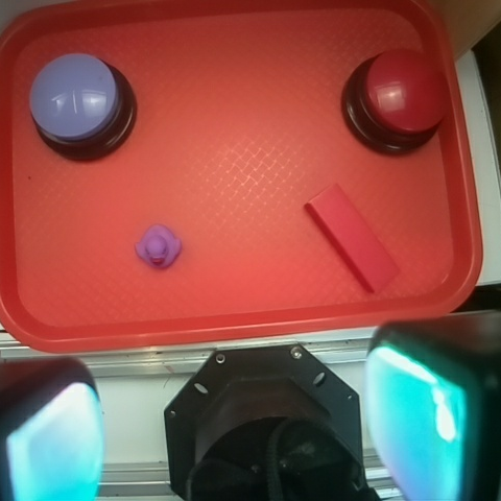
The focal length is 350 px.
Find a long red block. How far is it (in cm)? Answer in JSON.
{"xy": [331, 209], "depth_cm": 28.8}
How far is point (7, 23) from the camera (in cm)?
29.6
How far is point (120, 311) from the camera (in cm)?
28.9
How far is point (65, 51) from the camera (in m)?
0.298
